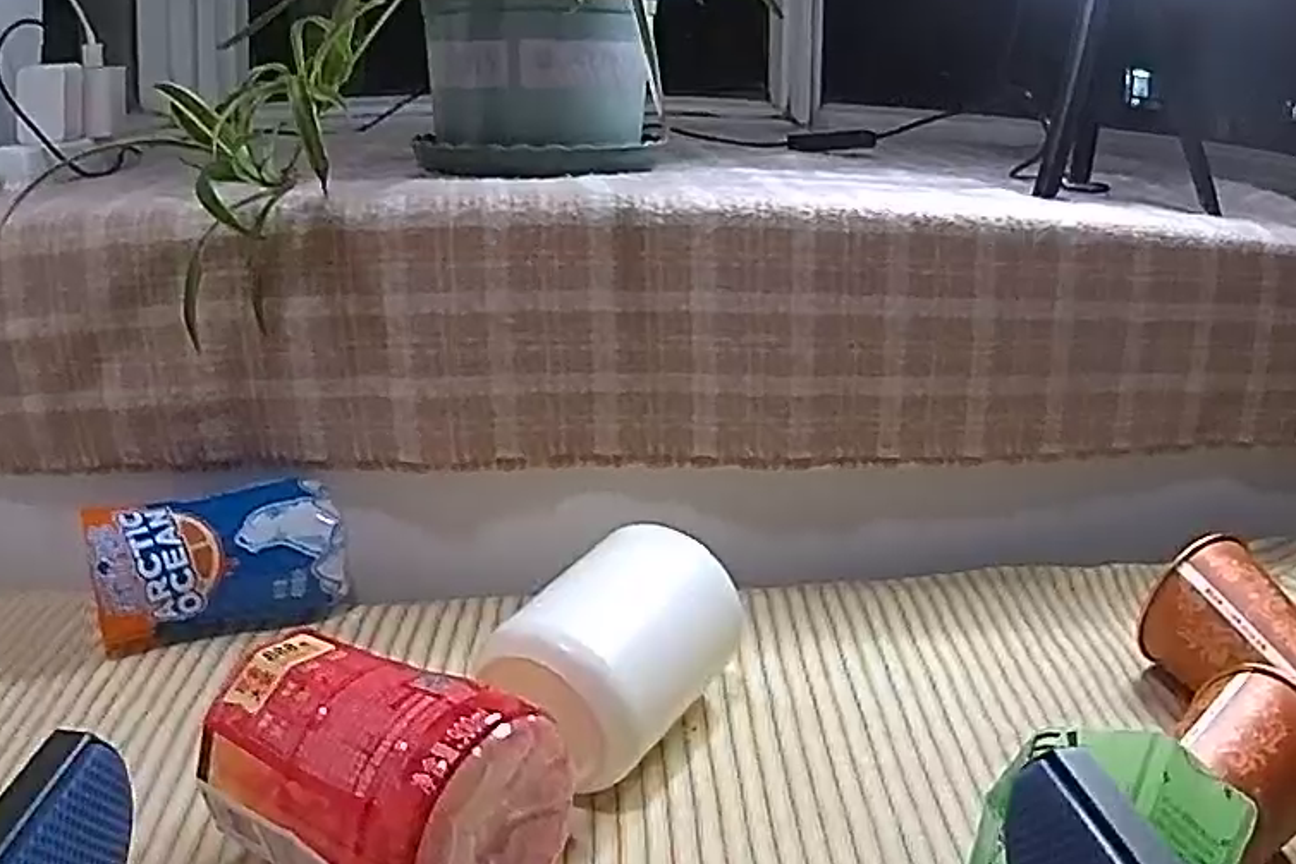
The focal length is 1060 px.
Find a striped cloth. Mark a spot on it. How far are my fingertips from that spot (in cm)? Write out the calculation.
Where the fingertips would meet: at (557, 724), depth ≈ 13.1 cm
Striped cloth: at (719, 304), depth ≈ 49.4 cm
Forward = object depth - fingertip depth = 49.4 - 13.1 = 36.3 cm
Right of the fingertips ≈ 7.6 cm
Down from the fingertips ≈ -10.3 cm
Distance = √(forward² + right² + down²) = √(36.3² + 7.6² + (-10.3)²) = 38.5 cm
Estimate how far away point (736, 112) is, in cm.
119.7
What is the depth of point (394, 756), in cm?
27.7
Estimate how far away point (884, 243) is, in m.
0.487
